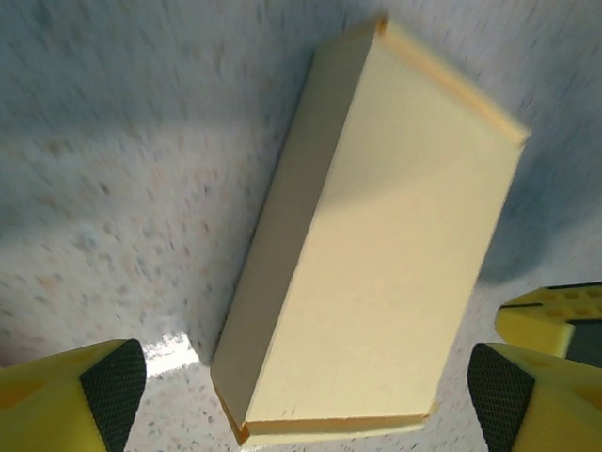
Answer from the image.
left or right from the gripper to the box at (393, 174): right
distance from camera to the box: 138 mm
